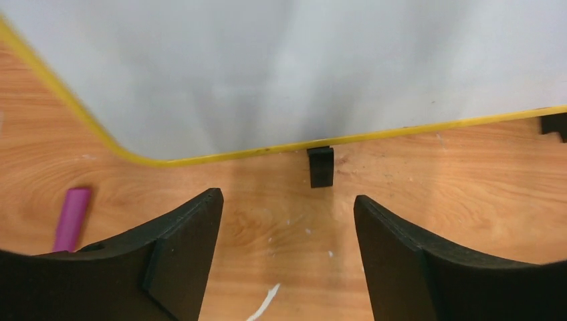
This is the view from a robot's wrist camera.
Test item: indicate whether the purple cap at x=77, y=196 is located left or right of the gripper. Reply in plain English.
Relative to the end effector, the purple cap at x=77, y=196 falls on the left.
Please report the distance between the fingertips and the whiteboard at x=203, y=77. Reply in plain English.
Distance from the claw tips to the whiteboard at x=203, y=77 is estimated at 73 mm.
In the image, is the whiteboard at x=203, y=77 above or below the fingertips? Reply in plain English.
In the image, the whiteboard at x=203, y=77 is above the fingertips.
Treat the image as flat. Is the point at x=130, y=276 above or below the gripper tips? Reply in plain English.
In the image, the point at x=130, y=276 is below the gripper tips.
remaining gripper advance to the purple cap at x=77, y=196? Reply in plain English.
The axial distance from the jaws to the purple cap at x=77, y=196 is 9 mm.
